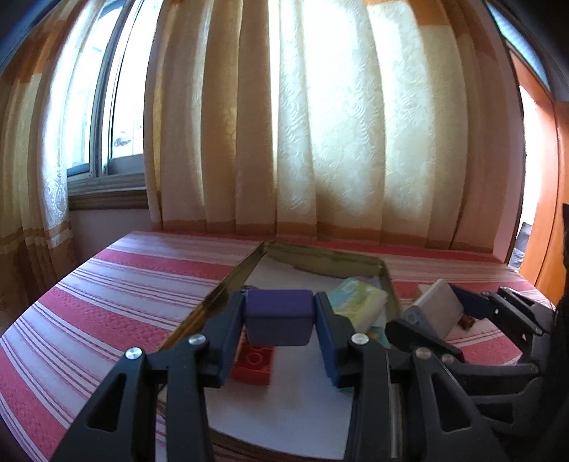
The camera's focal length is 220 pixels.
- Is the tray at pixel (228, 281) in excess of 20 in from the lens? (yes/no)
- no
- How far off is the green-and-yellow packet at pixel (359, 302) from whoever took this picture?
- I'd estimate 18.7 cm.
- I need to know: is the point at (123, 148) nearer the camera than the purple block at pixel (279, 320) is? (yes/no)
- no
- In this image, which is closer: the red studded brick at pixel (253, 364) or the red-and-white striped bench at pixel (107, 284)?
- The red studded brick is closest.
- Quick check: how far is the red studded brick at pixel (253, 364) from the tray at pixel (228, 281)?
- My estimate is 11.1 cm.
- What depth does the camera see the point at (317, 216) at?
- That's 50.7 cm.
